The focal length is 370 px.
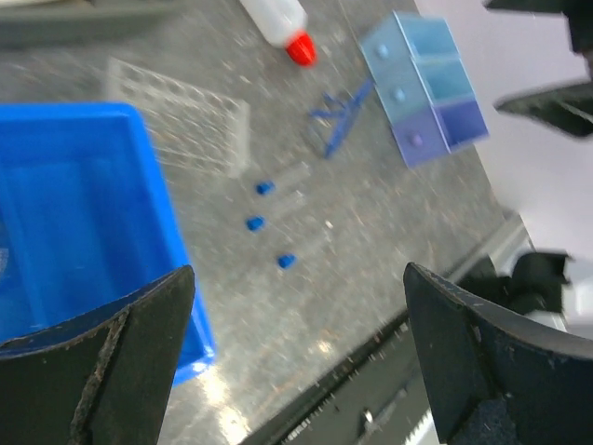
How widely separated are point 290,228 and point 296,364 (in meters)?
0.150

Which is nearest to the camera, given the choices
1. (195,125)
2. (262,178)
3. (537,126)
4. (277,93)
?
(195,125)

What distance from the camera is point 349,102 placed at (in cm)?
54.5

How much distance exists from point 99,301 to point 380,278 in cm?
33.8

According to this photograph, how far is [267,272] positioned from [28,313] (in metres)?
0.210

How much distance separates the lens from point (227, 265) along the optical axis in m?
0.371

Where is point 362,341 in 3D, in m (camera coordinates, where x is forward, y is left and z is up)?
(0.450, -0.082, -0.147)

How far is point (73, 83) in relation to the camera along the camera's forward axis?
12.89 inches

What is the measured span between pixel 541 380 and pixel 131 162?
11.03 inches

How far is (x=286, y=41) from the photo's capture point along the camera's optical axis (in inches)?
17.88

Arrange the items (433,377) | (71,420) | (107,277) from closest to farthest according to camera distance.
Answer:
1. (71,420)
2. (433,377)
3. (107,277)

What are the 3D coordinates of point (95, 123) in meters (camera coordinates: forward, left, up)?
(0.258, 0.142, 0.070)

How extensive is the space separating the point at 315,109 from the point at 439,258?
30.8 cm

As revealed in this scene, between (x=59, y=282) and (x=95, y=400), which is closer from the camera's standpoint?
(x=95, y=400)

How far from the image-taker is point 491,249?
68.1 centimetres

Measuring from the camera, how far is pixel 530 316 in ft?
1.614

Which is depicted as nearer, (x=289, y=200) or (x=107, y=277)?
(x=107, y=277)

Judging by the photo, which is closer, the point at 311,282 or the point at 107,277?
the point at 107,277

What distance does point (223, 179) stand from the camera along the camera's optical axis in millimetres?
392

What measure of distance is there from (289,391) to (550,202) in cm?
67.9

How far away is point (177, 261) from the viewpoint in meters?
0.259

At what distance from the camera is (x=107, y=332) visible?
0.275ft

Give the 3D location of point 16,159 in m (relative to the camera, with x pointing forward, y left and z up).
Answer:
(0.268, 0.205, 0.046)
